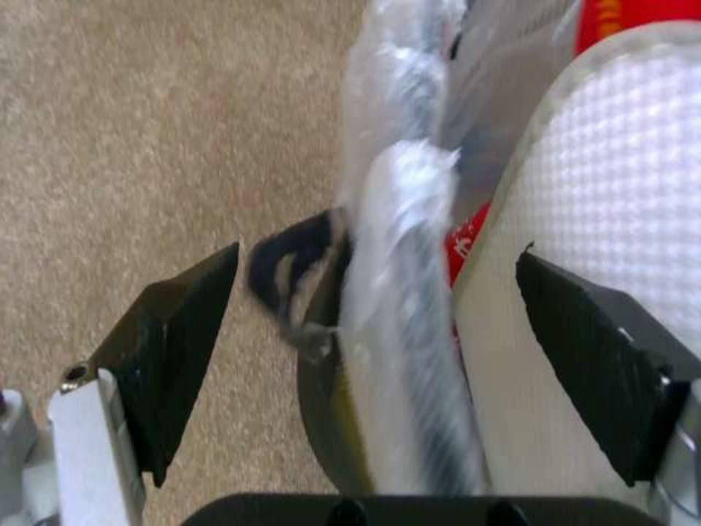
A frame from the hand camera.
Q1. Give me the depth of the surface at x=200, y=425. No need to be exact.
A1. 30 centimetres

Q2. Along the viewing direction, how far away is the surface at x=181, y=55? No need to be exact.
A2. 36 centimetres

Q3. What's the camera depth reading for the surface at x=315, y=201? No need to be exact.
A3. 37 centimetres

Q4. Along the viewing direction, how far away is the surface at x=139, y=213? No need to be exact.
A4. 32 centimetres

